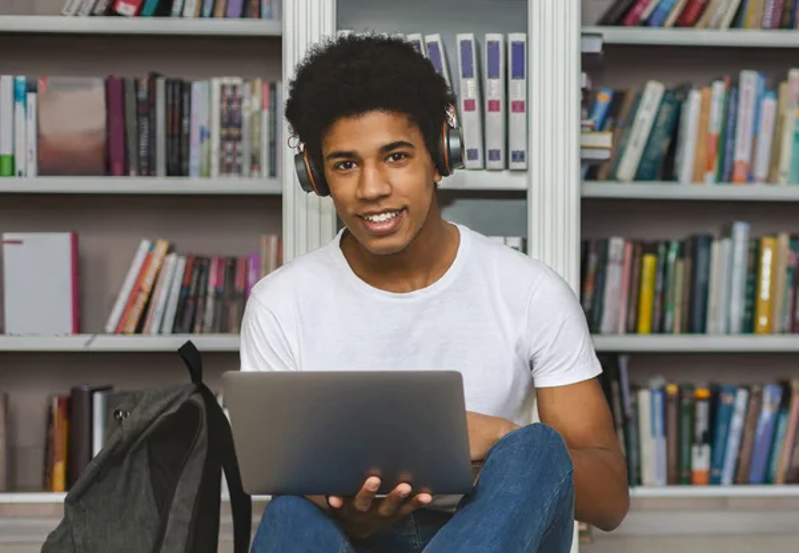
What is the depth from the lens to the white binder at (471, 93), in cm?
203.9
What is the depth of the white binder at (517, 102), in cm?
204.1
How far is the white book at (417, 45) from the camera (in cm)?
203.1
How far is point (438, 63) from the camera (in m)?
2.033
